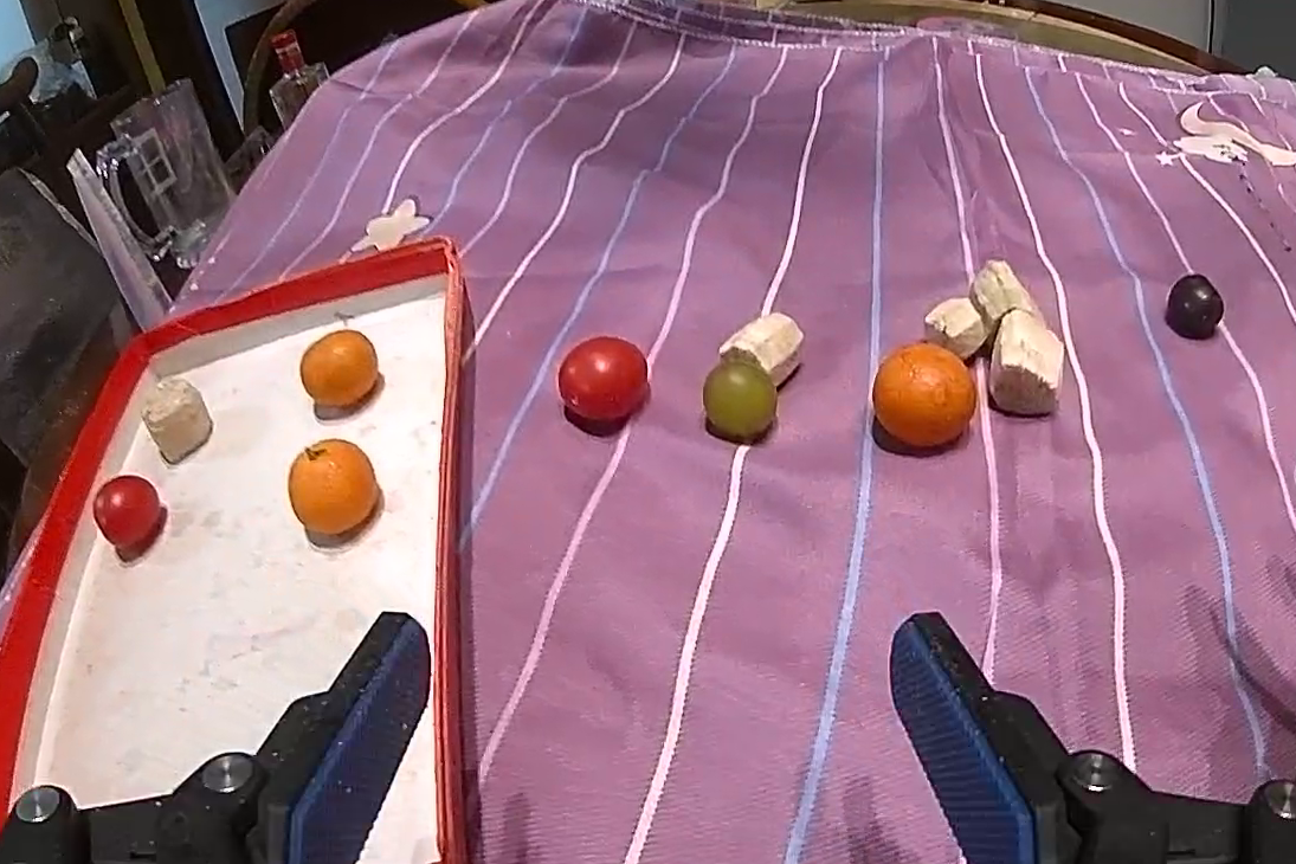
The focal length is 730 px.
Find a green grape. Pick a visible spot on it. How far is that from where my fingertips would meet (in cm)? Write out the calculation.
Where the fingertips would meet: at (661, 617), depth ~ 13.1 cm
Green grape: at (741, 397), depth ~ 24.4 cm
Forward = object depth - fingertip depth = 24.4 - 13.1 = 11.3 cm
Right of the fingertips ~ 2.7 cm
Down from the fingertips ~ -4.5 cm
Straight-line distance = sqrt(forward**2 + right**2 + down**2) = sqrt(11.3**2 + 2.7**2 + (-4.5)**2) = 12.5 cm
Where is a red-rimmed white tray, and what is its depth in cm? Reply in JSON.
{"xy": [63, 565], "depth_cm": 23.8}
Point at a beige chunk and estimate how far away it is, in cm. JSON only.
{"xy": [178, 418], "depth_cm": 28.0}
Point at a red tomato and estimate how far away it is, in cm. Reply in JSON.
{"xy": [126, 508], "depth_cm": 24.3}
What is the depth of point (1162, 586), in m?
0.184
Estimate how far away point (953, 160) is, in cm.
36.9
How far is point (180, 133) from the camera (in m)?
0.466
